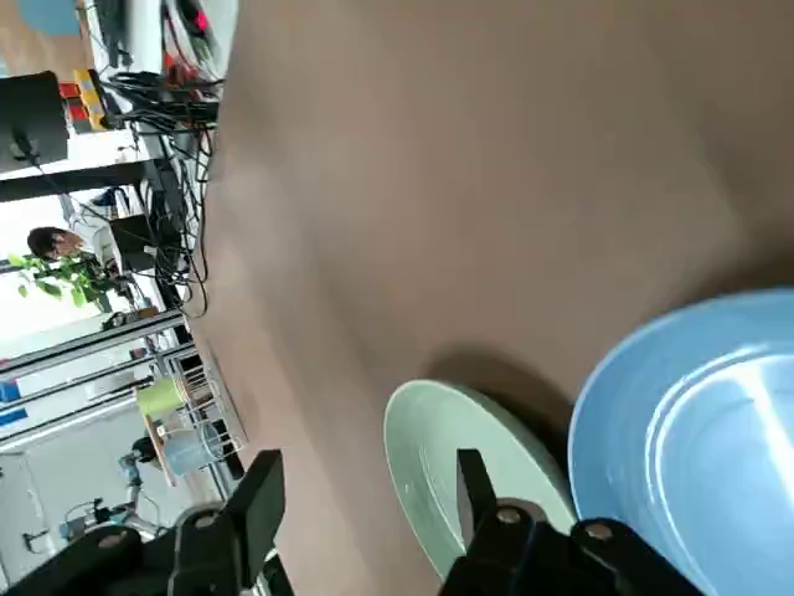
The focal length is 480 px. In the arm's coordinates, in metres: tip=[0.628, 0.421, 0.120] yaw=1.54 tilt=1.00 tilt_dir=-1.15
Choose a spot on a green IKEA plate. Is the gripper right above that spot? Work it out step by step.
Green IKEA plate: at (437, 419)
Spot straight below the gripper: (605, 340)
Gap right in the picture ≈ -0.105 m
Gap up in the picture ≈ -0.119 m
Picture right, in the arm's axes = (cos(yaw), sin(yaw)) = (cos(1.54), sin(1.54)) = (0.031, 1.000)
Picture up, in the arm's axes = (-sin(yaw), cos(yaw)) = (-1.000, 0.031)
Move = gap right × picture right + gap up × picture up = -0.105 × (0.031, 1.000) + (-0.119) × (-1.000, 0.031) = (0.116, -0.109) m
Target = tip + move = (0.628, 0.421) + (0.116, -0.109) = (0.744, 0.312) m
Length of the move = √(0.116² + (-0.109)²) = 0.159 m
Lined up (within 0.02 m)? 0.159 ≥ 0.02, so no
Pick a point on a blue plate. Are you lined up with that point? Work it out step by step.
Blue plate: at (682, 440)
Spot straight below the gripper: (605, 340)
Gap right in the picture ≈ 0.044 m
Gap up in the picture ≈ -0.026 m
Picture right, in the arm's axes = (cos(yaw), sin(yaw)) = (cos(1.54), sin(1.54)) = (0.031, 1.000)
Picture up, in the arm's axes = (-sin(yaw), cos(yaw)) = (-1.000, 0.031)
Move = gap right × picture right + gap up × picture up = 0.044 × (0.031, 1.000) + (-0.026) × (-1.000, 0.031) = (0.027, 0.043) m
Target = tip + move = (0.628, 0.421) + (0.027, 0.043) = (0.655, 0.464) m
Length of the move = √(0.027² + 0.043²) = 0.051 m
Lined up (within 0.02 m)? 0.051 ≥ 0.02, so no
